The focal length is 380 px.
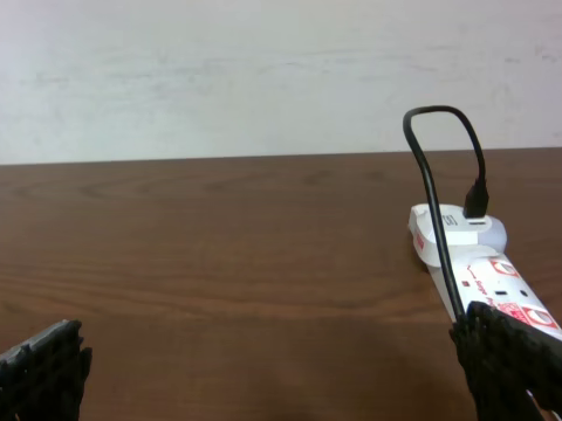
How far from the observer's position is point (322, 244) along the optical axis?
410 mm

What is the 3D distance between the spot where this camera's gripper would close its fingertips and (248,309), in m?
0.244

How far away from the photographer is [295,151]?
24.54 inches

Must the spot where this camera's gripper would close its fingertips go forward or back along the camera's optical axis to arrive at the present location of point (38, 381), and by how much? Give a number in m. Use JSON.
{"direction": "back", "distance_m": 0.017}

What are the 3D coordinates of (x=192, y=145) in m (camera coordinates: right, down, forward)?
(-0.147, -0.108, 0.623)

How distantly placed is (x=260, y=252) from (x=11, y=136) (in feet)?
1.716

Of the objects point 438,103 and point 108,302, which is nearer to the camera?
point 108,302

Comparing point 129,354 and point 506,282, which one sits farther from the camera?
point 506,282

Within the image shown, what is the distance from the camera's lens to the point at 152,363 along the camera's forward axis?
287mm

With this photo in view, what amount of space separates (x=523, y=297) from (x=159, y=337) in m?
0.288

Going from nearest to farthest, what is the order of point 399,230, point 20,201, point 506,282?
point 506,282 → point 399,230 → point 20,201

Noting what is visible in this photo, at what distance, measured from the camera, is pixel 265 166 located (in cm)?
58.9

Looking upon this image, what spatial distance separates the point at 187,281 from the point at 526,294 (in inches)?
11.34

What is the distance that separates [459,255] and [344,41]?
1.137 ft

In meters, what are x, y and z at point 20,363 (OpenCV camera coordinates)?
(-0.052, 0.031, 0.073)

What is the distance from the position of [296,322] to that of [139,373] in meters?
0.129

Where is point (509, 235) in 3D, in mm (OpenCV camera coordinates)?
(238, 26, 409)

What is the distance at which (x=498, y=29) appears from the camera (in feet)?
1.706

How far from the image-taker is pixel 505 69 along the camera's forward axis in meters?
0.546

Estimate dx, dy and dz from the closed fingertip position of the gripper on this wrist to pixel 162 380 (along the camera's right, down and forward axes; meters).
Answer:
(-0.081, 0.091, 0.179)

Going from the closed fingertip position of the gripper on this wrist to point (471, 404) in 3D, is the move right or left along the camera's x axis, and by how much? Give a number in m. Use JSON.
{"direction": "right", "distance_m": 0.047}

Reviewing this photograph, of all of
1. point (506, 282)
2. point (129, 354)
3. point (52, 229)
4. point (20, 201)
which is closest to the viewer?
point (129, 354)

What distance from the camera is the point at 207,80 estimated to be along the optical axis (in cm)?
56.8

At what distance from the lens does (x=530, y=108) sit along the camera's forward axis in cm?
57.3

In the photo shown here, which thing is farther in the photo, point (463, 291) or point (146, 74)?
point (146, 74)

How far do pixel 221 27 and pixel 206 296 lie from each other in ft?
1.260

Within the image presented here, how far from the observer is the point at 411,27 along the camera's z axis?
0.522 meters
